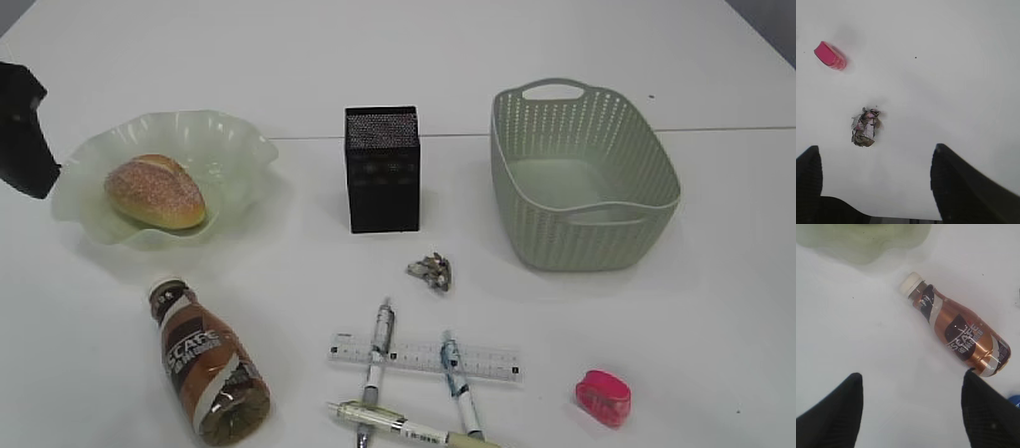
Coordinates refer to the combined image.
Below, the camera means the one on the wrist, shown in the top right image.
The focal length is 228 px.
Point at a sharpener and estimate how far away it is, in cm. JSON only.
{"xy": [830, 55], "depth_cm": 27.6}
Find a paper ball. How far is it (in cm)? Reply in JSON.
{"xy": [864, 127], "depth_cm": 28.7}
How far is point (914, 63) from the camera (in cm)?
29.4
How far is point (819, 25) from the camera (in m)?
0.315
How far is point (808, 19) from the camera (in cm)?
31.8
